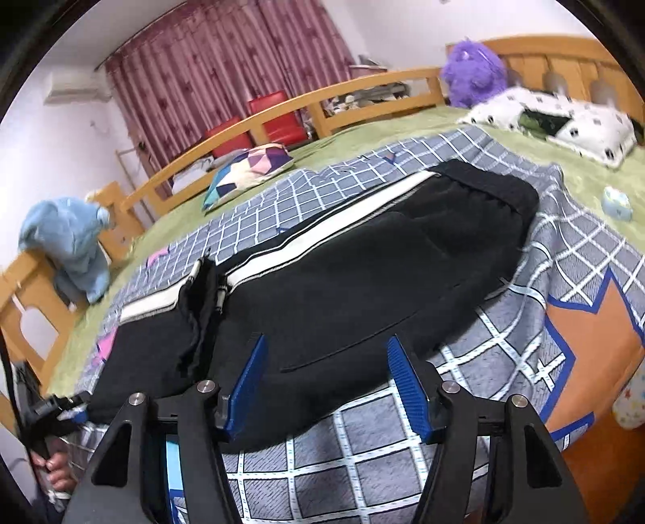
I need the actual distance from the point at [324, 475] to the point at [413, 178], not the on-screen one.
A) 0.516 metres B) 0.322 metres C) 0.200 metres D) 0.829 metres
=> B)
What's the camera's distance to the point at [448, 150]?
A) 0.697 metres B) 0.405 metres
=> B)
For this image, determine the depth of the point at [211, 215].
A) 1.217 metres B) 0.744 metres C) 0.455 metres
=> B)
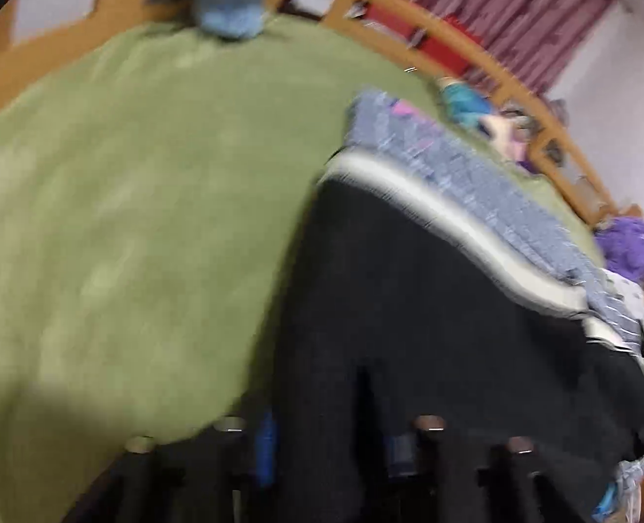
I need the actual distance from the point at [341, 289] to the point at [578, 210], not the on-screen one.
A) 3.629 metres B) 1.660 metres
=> B)
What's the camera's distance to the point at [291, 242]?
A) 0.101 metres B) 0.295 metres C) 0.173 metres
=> C)
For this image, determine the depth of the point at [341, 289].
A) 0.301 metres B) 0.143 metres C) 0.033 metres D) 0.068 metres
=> B)
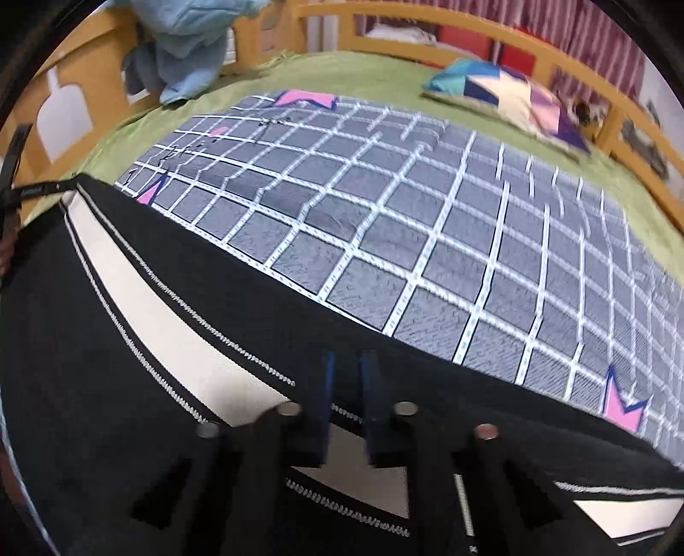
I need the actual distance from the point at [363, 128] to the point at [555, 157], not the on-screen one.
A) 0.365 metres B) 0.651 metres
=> A)
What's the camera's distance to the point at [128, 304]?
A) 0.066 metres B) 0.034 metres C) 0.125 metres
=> C)
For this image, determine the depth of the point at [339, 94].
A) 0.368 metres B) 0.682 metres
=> A)
